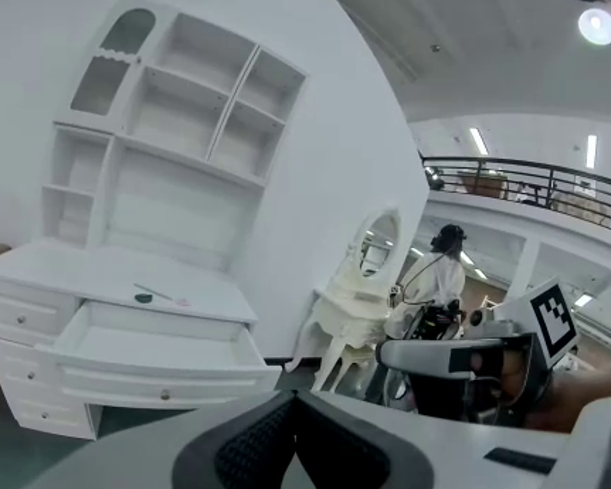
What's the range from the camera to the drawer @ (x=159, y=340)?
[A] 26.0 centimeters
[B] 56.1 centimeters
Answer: [B] 56.1 centimeters
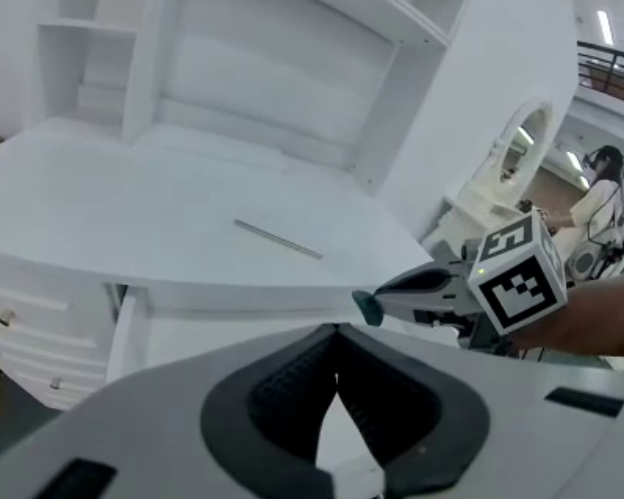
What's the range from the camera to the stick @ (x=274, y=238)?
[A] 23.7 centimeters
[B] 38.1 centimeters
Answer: [B] 38.1 centimeters
